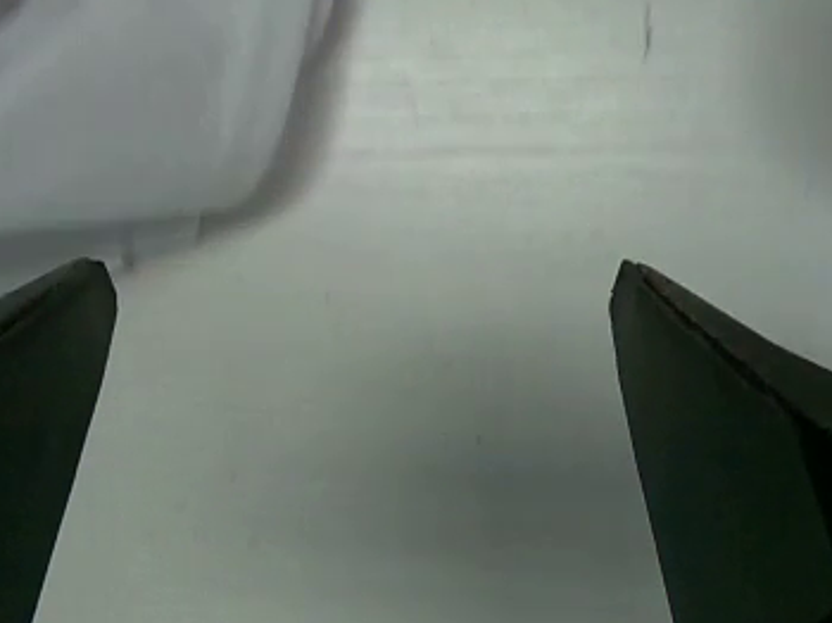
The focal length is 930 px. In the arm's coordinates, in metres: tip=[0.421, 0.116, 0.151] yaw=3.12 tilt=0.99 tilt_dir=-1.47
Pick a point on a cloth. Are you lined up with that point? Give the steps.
Cloth: pixel (22, 134)
Spot straight below the gripper: (456, 280)
Error right in the picture ≈ -0.125 m
Error up in the picture ≈ 0.041 m
Picture right, in the arm's axes = (cos(yaw), sin(yaw)) = (cos(3.12), sin(3.12)) = (-1.000, 0.022)
Picture up, in the arm's axes = (-sin(yaw), cos(yaw)) = (-0.022, -1.000)
Move = error right · picture right + error up · picture up = -0.125 · (-1.000, 0.022) + 0.041 · (-0.022, -1.000) = (0.124, -0.044) m
Target = tip + move = (0.421, 0.116) + (0.124, -0.044) = (0.545, 0.072) m
Length of the move = √(0.124² + (-0.044)²) = 0.132 m
Lined up (within 0.02 m)? 0.132 ≥ 0.02, so no
